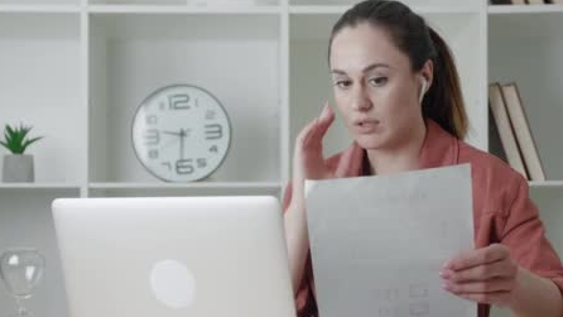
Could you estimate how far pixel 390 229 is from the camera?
4.30ft

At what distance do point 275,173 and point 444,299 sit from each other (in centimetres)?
153

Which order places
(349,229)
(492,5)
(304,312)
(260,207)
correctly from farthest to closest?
1. (492,5)
2. (304,312)
3. (349,229)
4. (260,207)

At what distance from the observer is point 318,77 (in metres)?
2.85

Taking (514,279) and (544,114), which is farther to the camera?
(544,114)

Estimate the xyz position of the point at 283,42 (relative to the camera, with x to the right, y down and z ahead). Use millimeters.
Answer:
(5, -317, 2489)

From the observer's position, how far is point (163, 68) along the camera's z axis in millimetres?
2863

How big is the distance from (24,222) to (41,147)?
24 centimetres

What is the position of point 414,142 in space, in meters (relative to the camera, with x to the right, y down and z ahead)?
(0.28, -0.03, 1.89)

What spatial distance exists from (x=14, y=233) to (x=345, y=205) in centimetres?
179

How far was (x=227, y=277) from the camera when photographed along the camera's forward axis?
1.16 meters

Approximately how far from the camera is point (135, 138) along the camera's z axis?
2.69 m

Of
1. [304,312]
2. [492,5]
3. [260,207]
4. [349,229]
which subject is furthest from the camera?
[492,5]

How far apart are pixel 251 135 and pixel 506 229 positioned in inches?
49.7

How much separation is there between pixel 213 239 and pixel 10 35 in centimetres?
188

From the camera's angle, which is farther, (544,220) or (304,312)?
(544,220)

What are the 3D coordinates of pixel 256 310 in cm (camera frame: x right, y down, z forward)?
(-3, 19, 115)

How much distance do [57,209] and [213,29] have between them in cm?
150

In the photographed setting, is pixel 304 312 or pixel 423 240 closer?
pixel 423 240

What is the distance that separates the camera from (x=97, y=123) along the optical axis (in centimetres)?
265

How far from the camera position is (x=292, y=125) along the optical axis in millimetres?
2828

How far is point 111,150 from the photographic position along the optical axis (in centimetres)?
286

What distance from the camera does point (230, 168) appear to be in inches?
112
